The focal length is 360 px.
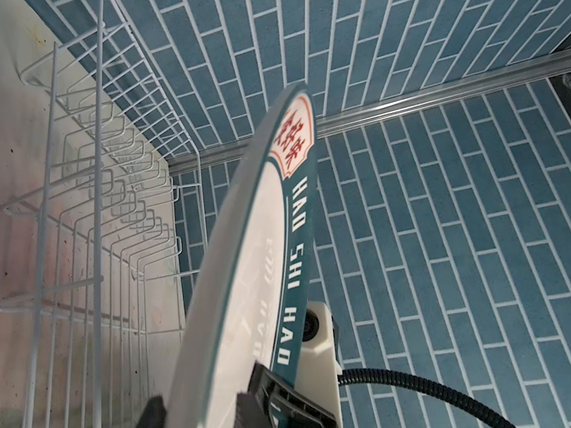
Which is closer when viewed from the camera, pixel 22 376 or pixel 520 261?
pixel 22 376

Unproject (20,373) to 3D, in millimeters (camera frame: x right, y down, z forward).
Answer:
(-225, 128, 263)

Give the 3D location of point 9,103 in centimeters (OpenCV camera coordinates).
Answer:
(-27.6, -10.3, 30.1)

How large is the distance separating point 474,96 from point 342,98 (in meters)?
0.289

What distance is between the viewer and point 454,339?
30.62 inches

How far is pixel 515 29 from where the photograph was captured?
0.765 m

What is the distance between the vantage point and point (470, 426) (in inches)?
29.35

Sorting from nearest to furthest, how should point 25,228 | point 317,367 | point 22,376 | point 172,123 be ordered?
point 317,367 → point 22,376 → point 25,228 → point 172,123

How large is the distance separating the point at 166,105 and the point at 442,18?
497 millimetres

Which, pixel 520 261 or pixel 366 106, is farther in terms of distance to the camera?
pixel 366 106

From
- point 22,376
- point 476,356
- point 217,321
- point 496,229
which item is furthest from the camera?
point 496,229

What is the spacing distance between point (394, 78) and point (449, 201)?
26.4 centimetres

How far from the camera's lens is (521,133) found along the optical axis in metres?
0.875

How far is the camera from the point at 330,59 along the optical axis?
2.236 ft

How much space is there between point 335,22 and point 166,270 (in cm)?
50.0

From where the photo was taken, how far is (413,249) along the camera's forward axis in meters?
0.821

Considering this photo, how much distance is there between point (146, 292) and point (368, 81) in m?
0.591

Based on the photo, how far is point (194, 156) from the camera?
860 millimetres

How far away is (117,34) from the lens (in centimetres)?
47.5

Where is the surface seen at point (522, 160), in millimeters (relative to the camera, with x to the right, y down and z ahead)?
(459, -103, 861)

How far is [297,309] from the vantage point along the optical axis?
8.12 inches

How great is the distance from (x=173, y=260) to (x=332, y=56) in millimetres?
476
